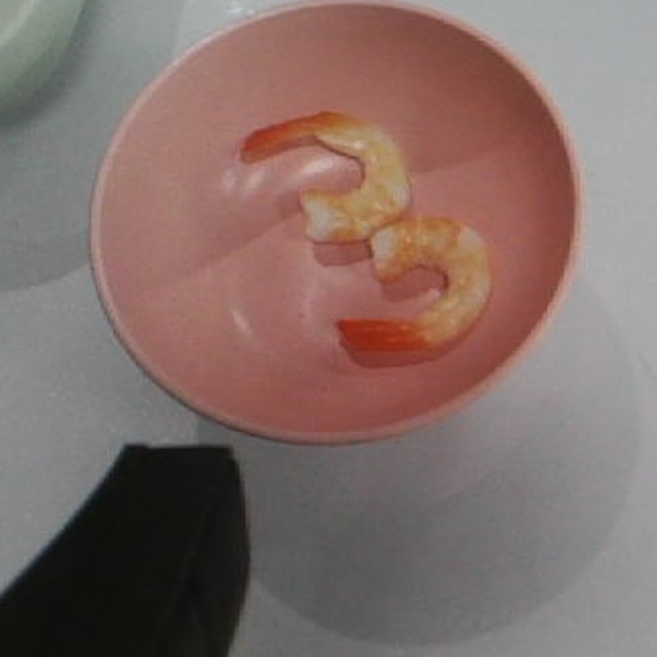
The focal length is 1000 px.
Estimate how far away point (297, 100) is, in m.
0.321
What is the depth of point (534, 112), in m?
0.292
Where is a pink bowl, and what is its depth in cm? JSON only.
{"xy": [220, 295], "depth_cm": 31.0}
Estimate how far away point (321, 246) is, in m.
0.324
